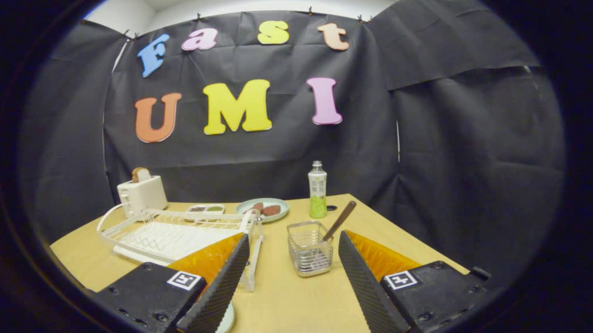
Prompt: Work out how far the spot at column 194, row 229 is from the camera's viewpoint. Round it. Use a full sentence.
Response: The camera is separated from the spot at column 194, row 229 by 0.47 metres.

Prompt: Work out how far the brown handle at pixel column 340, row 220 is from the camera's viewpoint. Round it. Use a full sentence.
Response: The camera is separated from the brown handle at pixel column 340, row 220 by 0.30 metres.

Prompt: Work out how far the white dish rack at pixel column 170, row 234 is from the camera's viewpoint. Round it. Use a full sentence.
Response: The camera is separated from the white dish rack at pixel column 170, row 234 by 0.41 metres.

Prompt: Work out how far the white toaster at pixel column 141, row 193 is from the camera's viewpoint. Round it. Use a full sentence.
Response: The camera is separated from the white toaster at pixel column 141, row 193 by 0.49 metres.

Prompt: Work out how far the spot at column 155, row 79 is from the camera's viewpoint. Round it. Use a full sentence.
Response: The camera is separated from the spot at column 155, row 79 by 0.71 metres.

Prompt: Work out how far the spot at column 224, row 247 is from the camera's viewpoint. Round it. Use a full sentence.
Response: The camera is separated from the spot at column 224, row 247 by 0.11 metres.

